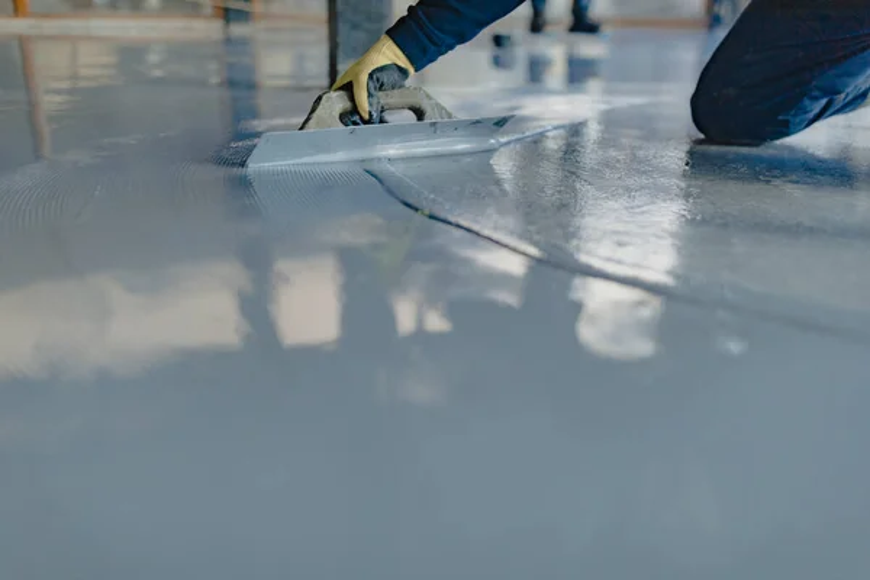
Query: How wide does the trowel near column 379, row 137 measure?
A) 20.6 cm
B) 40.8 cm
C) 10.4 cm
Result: C)
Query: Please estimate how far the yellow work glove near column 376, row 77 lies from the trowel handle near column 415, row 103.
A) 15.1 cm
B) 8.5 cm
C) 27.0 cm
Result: B)
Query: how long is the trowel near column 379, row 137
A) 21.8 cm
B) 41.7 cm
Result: B)
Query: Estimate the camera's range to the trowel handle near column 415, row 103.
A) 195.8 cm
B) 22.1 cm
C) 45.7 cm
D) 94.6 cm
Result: A)
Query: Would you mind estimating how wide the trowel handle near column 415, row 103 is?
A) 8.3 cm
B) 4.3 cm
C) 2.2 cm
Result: B)
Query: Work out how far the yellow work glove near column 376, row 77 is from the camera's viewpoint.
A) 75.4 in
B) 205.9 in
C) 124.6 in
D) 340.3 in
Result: A)
